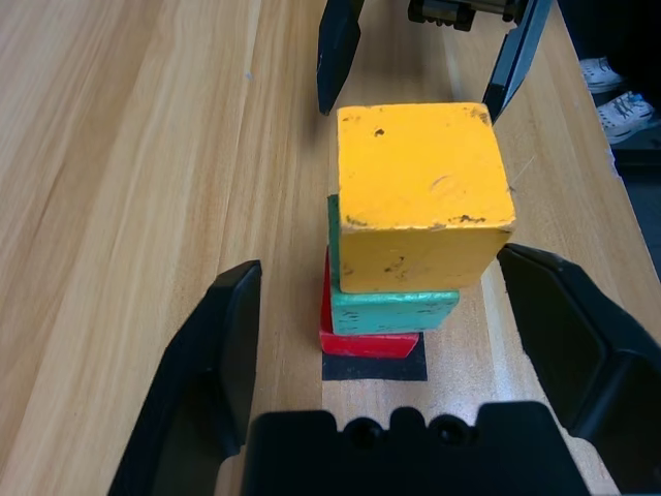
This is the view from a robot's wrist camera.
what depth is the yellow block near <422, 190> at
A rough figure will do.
Around 10 cm.

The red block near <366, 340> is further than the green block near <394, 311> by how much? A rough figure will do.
Around 3 cm.

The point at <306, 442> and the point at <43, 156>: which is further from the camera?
The point at <43, 156>.

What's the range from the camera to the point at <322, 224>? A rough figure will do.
Around 23 cm.

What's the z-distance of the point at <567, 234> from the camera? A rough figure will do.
Around 22 cm.

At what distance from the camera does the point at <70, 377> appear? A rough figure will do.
Around 19 cm.

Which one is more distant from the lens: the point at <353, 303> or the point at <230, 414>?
The point at <353, 303>.

